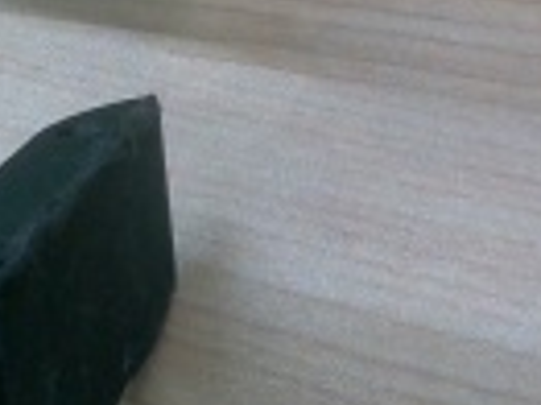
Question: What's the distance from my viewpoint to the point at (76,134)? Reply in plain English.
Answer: The point at (76,134) sits 85mm from the camera.

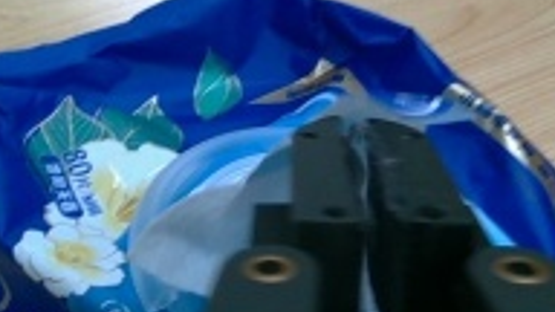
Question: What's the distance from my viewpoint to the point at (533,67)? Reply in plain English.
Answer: The point at (533,67) sits 233mm from the camera.

